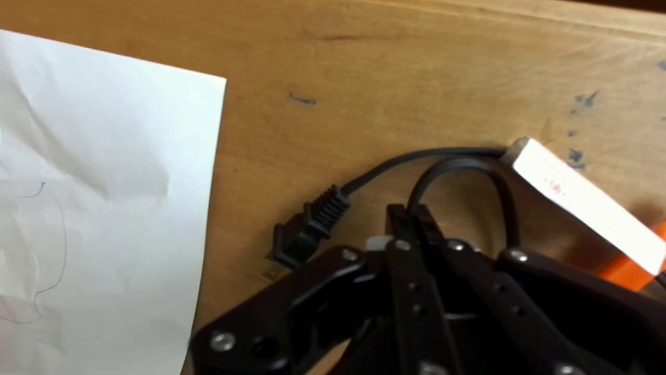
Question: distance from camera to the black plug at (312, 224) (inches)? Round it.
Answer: 7

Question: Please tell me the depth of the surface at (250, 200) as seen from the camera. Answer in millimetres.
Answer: 207

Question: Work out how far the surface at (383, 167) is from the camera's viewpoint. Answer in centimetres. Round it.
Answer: 19

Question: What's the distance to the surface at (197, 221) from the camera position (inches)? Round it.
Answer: 8

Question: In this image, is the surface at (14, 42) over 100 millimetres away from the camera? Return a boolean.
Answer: true

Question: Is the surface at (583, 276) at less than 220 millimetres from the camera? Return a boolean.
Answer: true

